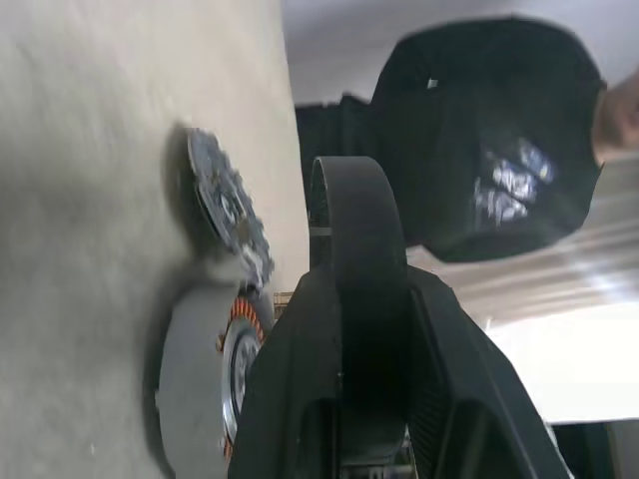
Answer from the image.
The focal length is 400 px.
the point at 162,227 range from camera: 15.7 cm.
3D dist the point at 321,278 to the point at 206,270: 12.6 cm.
the point at 69,379 distance from lens: 10.0 cm.
